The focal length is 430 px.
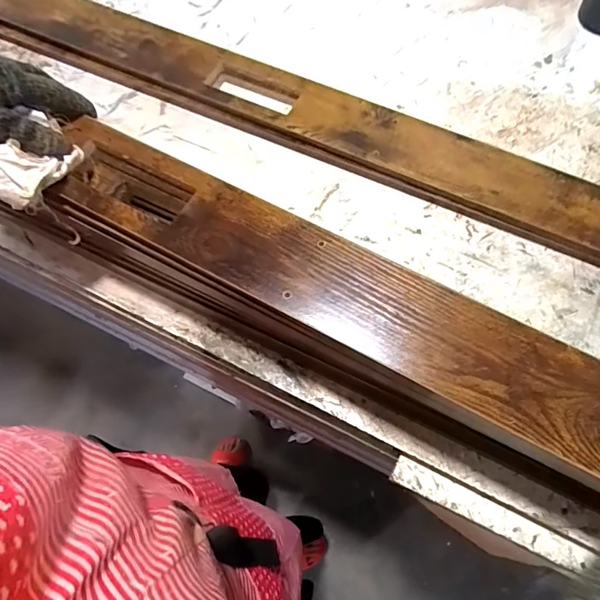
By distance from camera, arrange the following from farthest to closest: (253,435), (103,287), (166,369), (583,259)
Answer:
(166,369), (253,435), (103,287), (583,259)

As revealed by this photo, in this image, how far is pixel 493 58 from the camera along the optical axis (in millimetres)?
634

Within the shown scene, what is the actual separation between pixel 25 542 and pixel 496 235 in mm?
510

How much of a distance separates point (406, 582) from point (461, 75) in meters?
1.191

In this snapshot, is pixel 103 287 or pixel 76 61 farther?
pixel 76 61

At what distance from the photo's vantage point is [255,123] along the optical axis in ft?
1.996

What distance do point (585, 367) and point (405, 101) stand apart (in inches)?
17.81

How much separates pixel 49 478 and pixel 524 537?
0.399 m

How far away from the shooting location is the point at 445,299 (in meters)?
0.342

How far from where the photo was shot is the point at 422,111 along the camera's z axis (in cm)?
61.5

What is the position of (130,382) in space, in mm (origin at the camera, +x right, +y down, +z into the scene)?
(-587, 312, 1539)

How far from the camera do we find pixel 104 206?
42.4 centimetres

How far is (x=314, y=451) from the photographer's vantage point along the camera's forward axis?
1.275m

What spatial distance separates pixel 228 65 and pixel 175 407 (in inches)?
42.87

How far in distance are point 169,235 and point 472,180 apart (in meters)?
0.345

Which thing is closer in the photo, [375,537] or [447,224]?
[447,224]

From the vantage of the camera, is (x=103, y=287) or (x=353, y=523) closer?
(x=103, y=287)

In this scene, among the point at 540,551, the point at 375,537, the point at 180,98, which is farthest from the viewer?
the point at 375,537

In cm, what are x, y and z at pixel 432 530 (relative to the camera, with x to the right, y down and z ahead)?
(37.6, 65.1, 107.6)

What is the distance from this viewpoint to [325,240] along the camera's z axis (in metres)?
0.379

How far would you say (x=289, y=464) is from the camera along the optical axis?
50.34 inches

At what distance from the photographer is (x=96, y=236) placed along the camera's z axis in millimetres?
476

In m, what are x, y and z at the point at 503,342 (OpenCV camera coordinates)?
(0.161, 0.035, 0.318)
